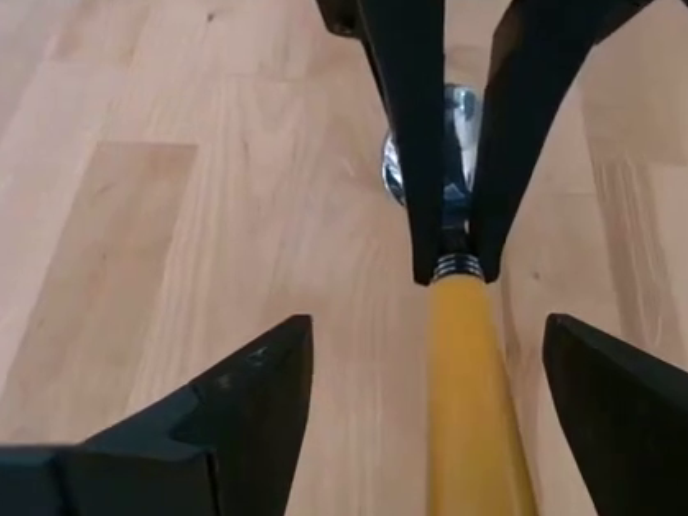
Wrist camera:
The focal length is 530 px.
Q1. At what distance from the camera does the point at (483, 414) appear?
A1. 3.5 inches.

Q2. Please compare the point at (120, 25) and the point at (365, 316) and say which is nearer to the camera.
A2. The point at (365, 316).

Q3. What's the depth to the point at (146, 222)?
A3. 9.4 inches.

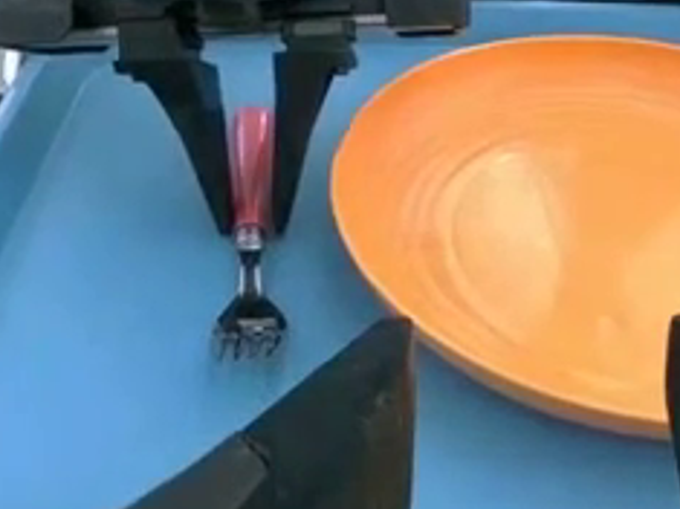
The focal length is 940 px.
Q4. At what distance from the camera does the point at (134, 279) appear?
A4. 14.4 inches.

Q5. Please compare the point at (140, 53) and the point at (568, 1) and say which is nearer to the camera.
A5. The point at (140, 53).

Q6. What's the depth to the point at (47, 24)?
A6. 14.3 inches.

